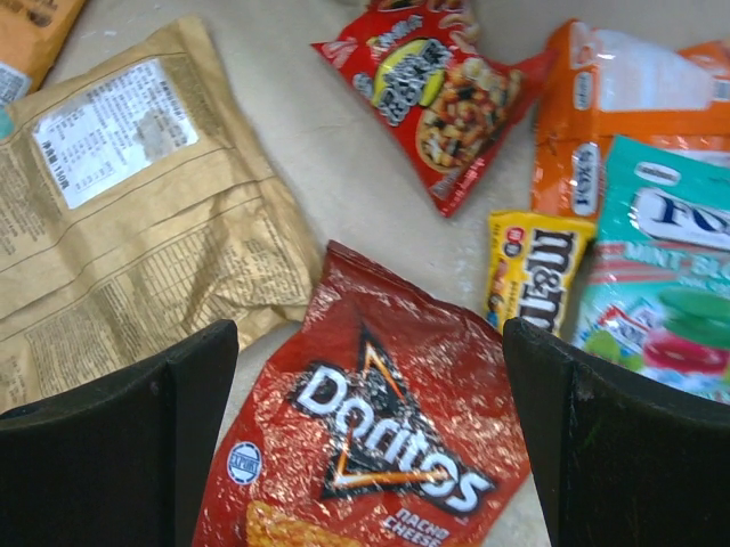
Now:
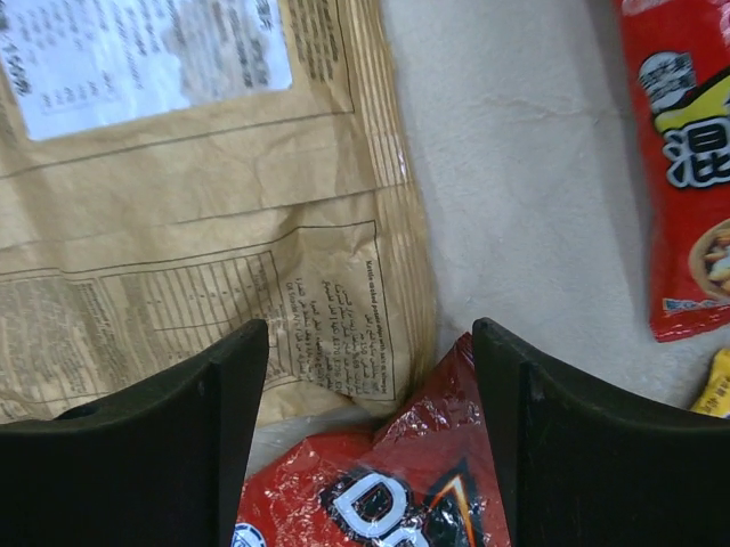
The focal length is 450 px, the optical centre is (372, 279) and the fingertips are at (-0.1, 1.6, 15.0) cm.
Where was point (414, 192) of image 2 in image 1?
[280, 181]
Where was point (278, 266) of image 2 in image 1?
[216, 235]
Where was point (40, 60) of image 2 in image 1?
[73, 168]
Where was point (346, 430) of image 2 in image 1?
[288, 342]
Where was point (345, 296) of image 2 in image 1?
[259, 245]
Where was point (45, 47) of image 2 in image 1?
[75, 161]
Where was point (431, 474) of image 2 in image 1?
[352, 350]
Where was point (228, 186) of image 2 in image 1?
[178, 196]
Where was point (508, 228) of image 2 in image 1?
[341, 190]
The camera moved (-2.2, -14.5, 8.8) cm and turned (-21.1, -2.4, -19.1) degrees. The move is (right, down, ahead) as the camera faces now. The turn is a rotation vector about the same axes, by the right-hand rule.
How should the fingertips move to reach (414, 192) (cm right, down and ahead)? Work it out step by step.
Match in image 1: (280, 181)
Lens distortion: small
Without the rotation = (280, 181) rotated by (21.1, 2.4, 19.1) degrees = (359, -41)
Shift in y = -41 - 192 = -233 px
Pixels from centre = -41 - 279 = -320 px
Depth = (focal length × move down - pixels from centre × move ahead) / shift = (450 × (-14.5) - (-320) × 8.8) / (-233) = (-6525 - (-2816)) / (-233) = -3709 / (-233) = 15.9 cm
Right of the camera = (x - centre x) × depth / focal length = (414 - 372) × 15.9 / 450 = 1.5 cm
Down from the camera = (y - centre y) × depth / focal length = (192 - 279) × 15.9 / 450 = -3.1 cm
Offset = (right, down, depth) - fingertips = (1.5, -3.1, 15.9) - (-0.1, 1.6, 15.0) = (1.6, -4.7, 0.9) cm
Between the fingers? no
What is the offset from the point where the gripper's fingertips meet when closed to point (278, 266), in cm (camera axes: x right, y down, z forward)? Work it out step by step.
Match in image 1: (216, 235)
Lens distortion: small
Without the rotation = (216, 235) rotated by (21.1, 2.4, 19.1) degrees = (273, 3)
Shift in y = 3 - 266 = -263 px
Pixels from centre = 3 - 279 = -276 px
Depth = (focal length × move down - pixels from centre × move ahead) / shift = (450 × (-14.5) - (-276) × 8.8) / (-263) = (-6525 - (-2428.8)) / (-263) = -4096.2 / (-263) = 15.6 cm
Right of the camera = (x - centre x) × depth / focal length = (278 - 372) × 15.6 / 450 = -3.3 cm
Down from the camera = (y - centre y) × depth / focal length = (266 - 279) × 15.6 / 450 = -0.5 cm
Offset = (right, down, depth) - fingertips = (-3.3, -0.5, 15.6) - (-0.1, 1.6, 15.0) = (-3.2, -2.1, 0.6) cm
Between the fingers? no
